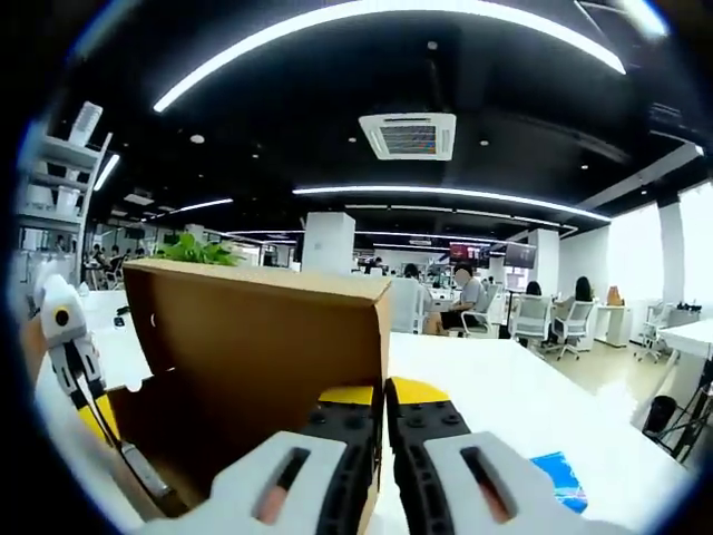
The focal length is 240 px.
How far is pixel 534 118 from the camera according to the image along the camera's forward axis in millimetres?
1713

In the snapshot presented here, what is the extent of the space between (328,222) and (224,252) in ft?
17.394

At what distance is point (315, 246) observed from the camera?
5778 millimetres

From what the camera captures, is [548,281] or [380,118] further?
[548,281]

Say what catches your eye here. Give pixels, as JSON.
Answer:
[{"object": "blue packet", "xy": [554, 479]}, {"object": "lid", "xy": [267, 346]}]

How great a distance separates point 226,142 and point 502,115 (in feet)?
11.599

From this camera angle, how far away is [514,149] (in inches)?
94.33

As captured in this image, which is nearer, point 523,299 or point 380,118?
point 380,118

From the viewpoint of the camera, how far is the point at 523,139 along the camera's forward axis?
2.138 metres

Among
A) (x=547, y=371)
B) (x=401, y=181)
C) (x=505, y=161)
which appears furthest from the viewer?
(x=401, y=181)

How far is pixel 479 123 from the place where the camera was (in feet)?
6.773

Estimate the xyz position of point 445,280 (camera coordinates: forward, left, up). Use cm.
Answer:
(439.5, -135.3, -15.9)

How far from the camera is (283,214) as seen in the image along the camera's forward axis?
500.1 cm

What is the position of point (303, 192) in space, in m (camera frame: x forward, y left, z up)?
(4.311, 1.408, 1.578)

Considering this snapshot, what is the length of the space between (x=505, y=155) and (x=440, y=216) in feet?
7.862

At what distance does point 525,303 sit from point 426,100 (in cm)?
260.4

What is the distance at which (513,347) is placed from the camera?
0.793 m

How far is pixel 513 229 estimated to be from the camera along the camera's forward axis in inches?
194.47
